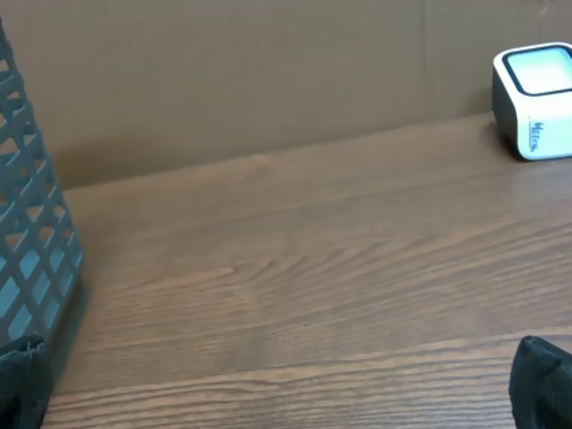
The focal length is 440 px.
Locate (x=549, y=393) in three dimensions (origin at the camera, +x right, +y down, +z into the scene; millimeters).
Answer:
(44, 30, 75)

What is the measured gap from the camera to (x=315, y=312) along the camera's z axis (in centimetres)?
33.7

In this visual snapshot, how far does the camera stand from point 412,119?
60.7cm

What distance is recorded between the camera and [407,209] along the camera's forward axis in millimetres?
433

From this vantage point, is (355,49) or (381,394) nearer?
(381,394)

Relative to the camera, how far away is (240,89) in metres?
0.58

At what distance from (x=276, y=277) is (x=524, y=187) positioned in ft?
0.84

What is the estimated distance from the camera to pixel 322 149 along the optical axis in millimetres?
590

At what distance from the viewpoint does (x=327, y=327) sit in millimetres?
321

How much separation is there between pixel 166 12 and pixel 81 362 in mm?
417

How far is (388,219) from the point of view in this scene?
0.43 meters

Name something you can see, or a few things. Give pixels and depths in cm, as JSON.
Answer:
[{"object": "white barcode scanner", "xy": [553, 101], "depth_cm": 44.0}]

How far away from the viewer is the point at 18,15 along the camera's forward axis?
53.6 cm

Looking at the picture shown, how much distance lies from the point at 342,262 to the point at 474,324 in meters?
0.12

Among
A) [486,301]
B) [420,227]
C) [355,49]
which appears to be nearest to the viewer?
[486,301]

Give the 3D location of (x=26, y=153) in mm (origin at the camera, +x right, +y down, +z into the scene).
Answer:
(-188, -44, 309)

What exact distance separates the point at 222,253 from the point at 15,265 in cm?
19.1
